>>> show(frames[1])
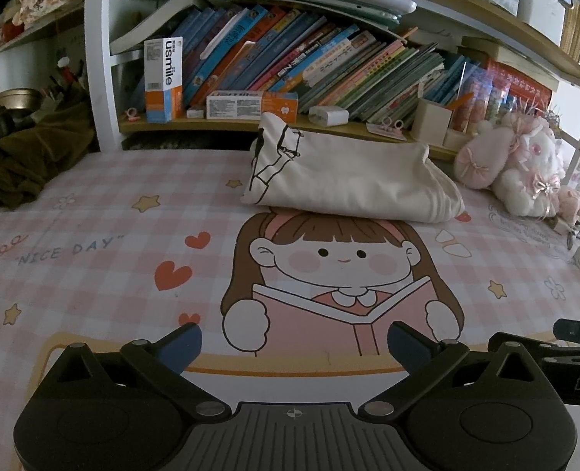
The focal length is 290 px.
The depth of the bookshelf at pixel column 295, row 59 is 40.9cm.
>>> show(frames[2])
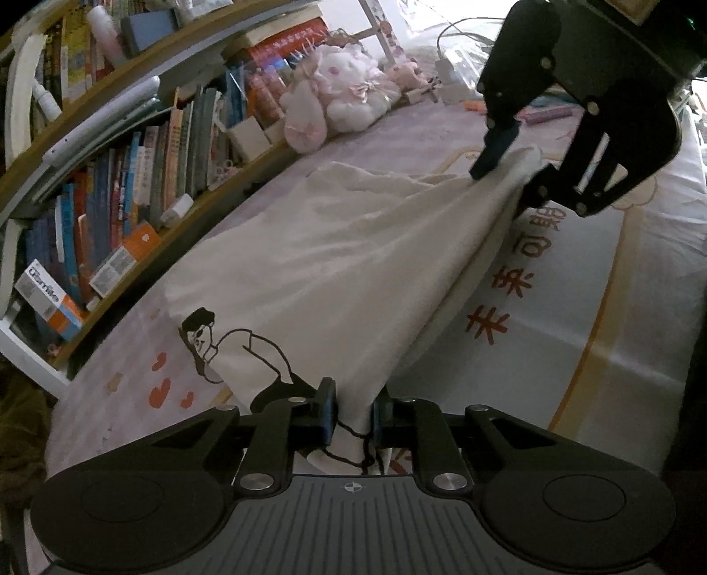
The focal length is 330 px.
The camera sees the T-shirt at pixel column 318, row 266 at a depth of 25.6cm.
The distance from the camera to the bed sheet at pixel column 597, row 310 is 15.5cm.
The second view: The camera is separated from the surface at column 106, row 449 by 25.1cm.
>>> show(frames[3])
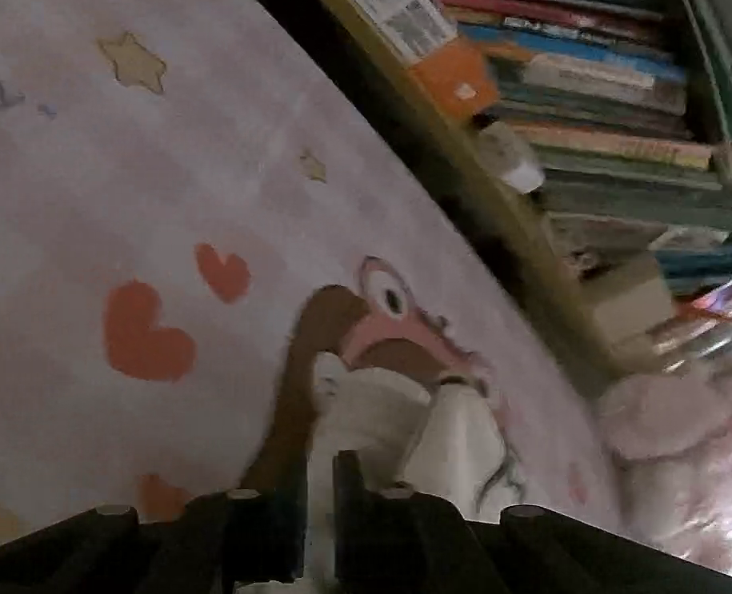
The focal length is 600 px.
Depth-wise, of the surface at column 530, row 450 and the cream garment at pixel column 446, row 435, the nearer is the cream garment at pixel column 446, row 435.
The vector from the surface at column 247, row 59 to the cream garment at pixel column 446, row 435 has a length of 22.9cm.
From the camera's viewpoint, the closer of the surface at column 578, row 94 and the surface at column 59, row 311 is the surface at column 59, row 311.
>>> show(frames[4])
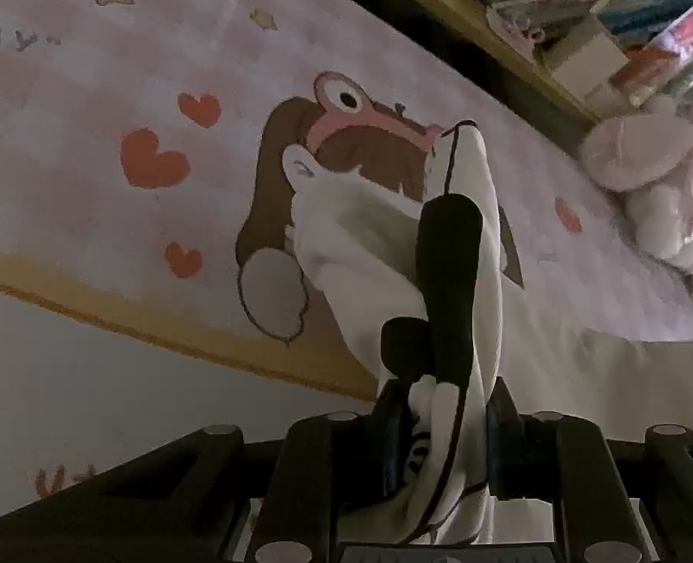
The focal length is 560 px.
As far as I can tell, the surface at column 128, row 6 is 27.2cm from the camera.
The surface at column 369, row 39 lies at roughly 40.6cm from the camera.
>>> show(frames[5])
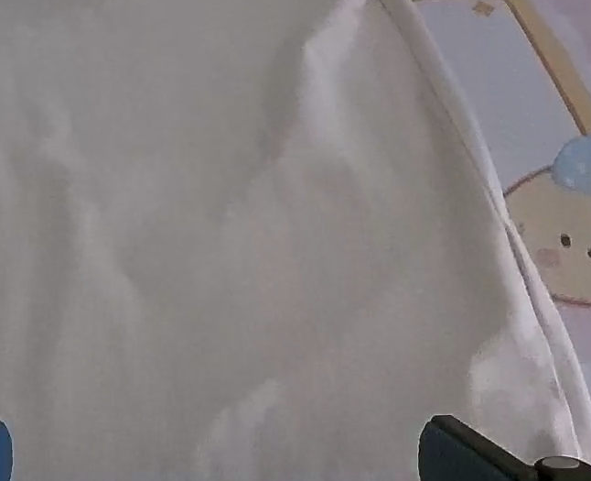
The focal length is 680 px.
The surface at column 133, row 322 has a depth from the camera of 22.5cm.
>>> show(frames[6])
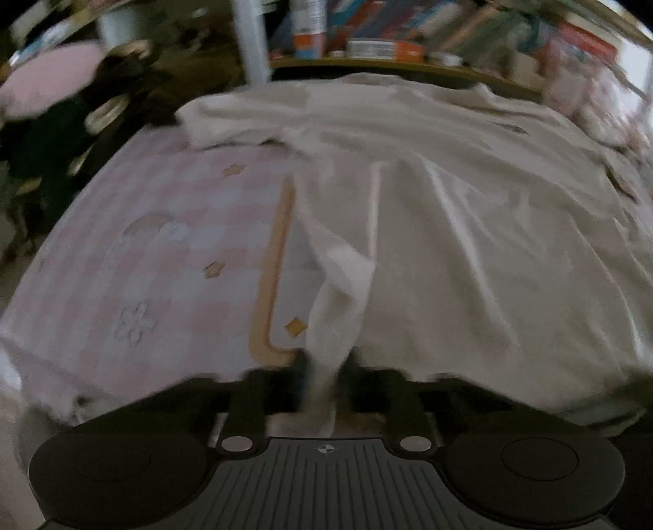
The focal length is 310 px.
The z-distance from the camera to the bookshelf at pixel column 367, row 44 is 45.4cm.
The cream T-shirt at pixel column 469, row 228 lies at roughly 24.1cm from the camera.
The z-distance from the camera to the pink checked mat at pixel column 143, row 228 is 26.6cm.
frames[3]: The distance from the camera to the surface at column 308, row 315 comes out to 24.1cm.
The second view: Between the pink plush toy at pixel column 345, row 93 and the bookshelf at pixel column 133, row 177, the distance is 38.8cm.
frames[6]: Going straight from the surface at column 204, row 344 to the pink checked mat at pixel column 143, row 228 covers 16.2cm.
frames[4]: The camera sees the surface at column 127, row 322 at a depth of 19.7cm.
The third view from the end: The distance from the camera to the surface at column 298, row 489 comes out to 7.8cm.
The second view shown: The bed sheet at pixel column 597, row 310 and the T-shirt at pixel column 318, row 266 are 19.9cm apart.
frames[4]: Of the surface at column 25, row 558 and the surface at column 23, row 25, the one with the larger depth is the surface at column 23, row 25.
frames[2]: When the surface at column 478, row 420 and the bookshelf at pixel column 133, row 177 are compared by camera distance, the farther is the bookshelf at pixel column 133, row 177.
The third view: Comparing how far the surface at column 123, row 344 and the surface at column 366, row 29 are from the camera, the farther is the surface at column 366, row 29.
